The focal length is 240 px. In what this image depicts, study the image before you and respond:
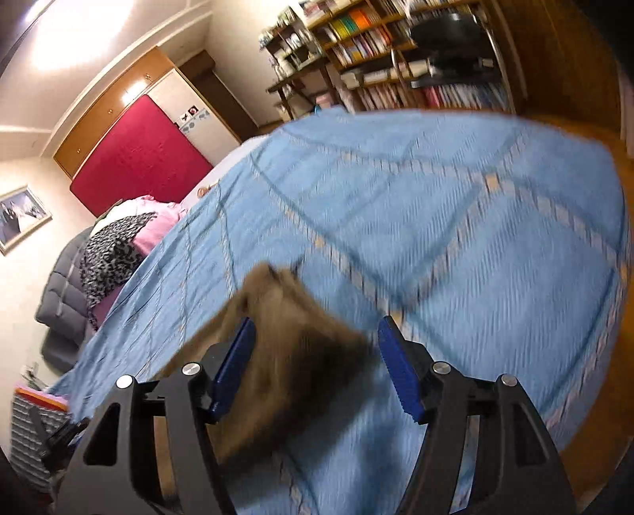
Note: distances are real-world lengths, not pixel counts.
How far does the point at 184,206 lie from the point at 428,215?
2298 mm

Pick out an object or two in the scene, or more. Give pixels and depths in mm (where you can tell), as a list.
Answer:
- pants (289,325)
- striped cloth (32,436)
- bedspread (456,222): 158 mm
- red panel (139,159): 2528 mm

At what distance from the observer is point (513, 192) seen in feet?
0.417

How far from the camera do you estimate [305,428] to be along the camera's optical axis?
5.38 inches

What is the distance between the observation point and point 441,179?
0.619 feet

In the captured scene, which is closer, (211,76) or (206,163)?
(206,163)

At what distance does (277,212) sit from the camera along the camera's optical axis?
1.237ft

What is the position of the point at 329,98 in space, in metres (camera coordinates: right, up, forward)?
(0.165, 1.814, 2.314)

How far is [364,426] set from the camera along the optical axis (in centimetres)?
12.0

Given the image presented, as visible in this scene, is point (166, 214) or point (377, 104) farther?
point (377, 104)

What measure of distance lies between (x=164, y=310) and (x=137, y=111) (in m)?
3.509

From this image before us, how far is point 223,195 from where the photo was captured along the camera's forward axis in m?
0.597

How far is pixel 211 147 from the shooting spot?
320.4cm

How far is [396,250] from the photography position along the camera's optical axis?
7.19 inches

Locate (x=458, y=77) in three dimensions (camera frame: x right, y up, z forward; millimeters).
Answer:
(630, 793, 697)

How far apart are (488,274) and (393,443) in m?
0.115

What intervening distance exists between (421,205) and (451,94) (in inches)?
73.67

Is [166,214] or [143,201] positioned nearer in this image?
[166,214]
